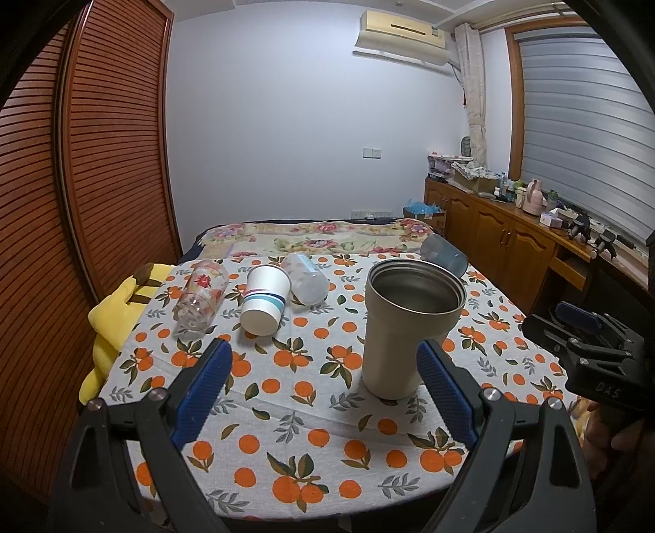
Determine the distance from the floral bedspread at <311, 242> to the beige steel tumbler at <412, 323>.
1143 millimeters
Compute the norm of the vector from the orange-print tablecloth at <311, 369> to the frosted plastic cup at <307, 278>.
139 millimeters
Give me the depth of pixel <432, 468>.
168 millimeters
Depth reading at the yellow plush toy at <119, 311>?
429 millimeters
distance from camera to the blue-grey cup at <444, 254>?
463 millimeters
